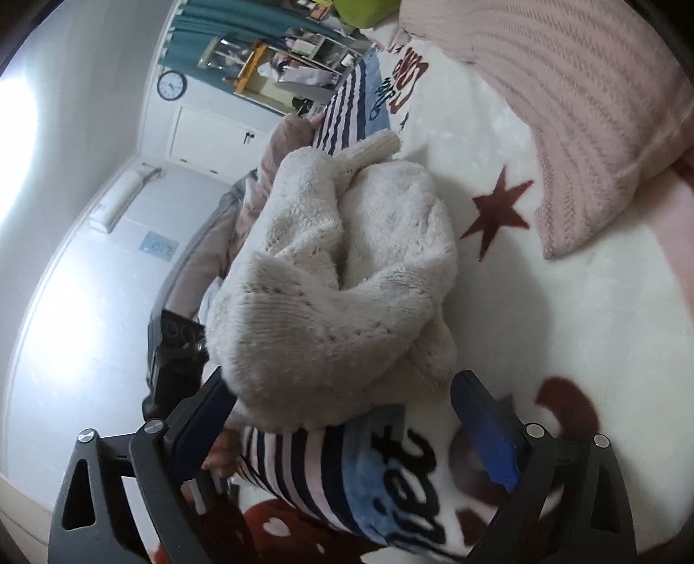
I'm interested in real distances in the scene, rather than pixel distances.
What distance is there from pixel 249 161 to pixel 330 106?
2618 millimetres

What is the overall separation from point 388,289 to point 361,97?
2.256 ft

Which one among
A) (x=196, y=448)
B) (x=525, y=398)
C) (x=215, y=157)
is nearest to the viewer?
(x=196, y=448)

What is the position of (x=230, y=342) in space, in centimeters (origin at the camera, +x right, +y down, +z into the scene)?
(-4.3, 2.2, 9.2)

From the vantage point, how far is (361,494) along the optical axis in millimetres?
150

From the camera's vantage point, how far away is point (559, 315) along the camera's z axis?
0.086m

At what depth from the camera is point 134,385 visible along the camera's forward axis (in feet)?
5.688

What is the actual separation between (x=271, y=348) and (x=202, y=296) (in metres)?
0.779

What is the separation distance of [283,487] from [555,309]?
12.57 inches

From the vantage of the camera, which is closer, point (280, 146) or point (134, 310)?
point (280, 146)

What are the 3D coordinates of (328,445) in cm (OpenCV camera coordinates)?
(-1.6, 13.9, 20.2)

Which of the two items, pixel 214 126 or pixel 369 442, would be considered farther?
pixel 214 126

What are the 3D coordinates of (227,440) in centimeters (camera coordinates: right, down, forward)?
(-12.4, 16.4, 22.9)

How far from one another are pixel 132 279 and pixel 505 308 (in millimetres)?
3051

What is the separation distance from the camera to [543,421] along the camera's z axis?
3.02 inches

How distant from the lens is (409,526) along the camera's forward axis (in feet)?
0.355

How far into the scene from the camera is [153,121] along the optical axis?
246.7 centimetres

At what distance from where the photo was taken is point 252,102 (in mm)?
2523

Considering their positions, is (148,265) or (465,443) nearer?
(465,443)

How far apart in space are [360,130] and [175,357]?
0.505 metres

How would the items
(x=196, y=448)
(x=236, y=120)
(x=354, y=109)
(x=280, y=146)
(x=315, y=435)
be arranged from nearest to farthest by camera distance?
(x=196, y=448) < (x=315, y=435) < (x=354, y=109) < (x=280, y=146) < (x=236, y=120)

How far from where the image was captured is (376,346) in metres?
0.103

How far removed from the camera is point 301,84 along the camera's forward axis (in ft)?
4.855
